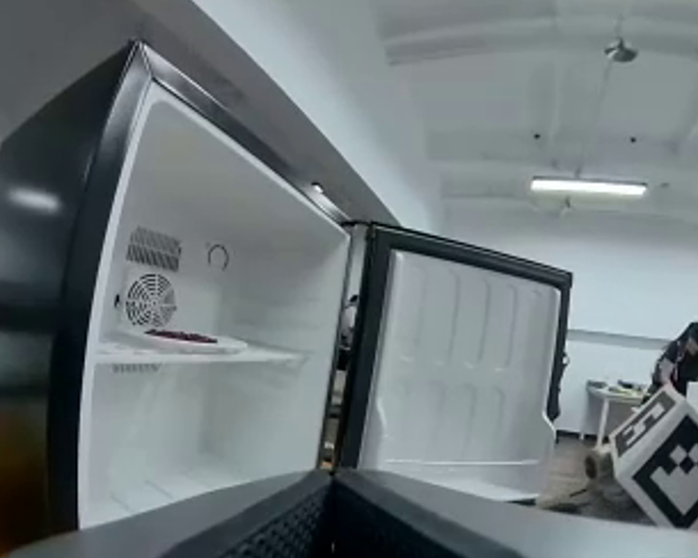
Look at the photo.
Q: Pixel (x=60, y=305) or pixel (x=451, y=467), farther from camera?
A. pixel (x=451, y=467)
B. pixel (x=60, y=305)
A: A
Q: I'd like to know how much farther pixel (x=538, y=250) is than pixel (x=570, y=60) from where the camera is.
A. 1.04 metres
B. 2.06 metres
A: B
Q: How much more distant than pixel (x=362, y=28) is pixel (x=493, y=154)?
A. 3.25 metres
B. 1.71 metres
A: B
